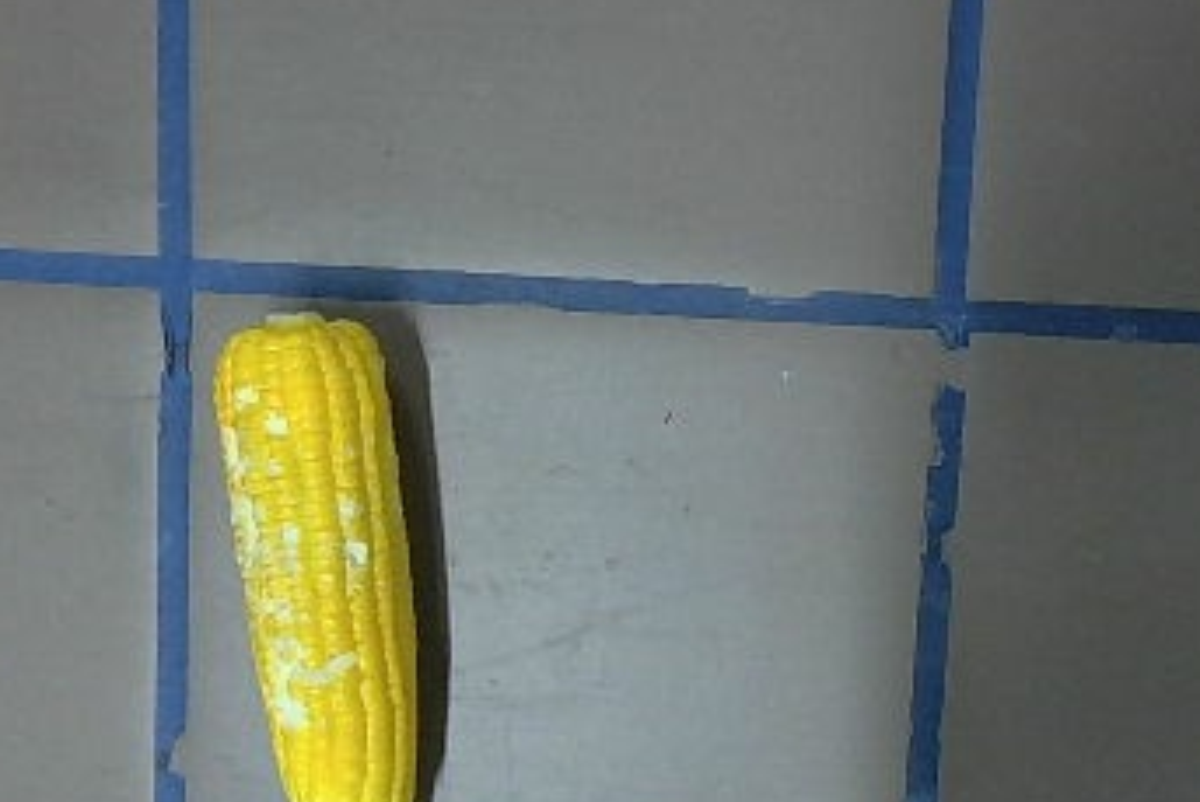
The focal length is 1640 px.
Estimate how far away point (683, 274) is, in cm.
48.9
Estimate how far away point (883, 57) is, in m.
0.477
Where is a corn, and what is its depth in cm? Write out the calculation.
Location: (306, 429)
Endpoints: (250, 627), (409, 604)
Span in the image = √((409 - 250)² + (627 - 604)²) = 161 px
Physical span ≈ 4.5 cm
Depth = focal length · physical span / span in the image = 1640 · 4.5 / 161 = 45.8 cm
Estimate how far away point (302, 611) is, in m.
0.469
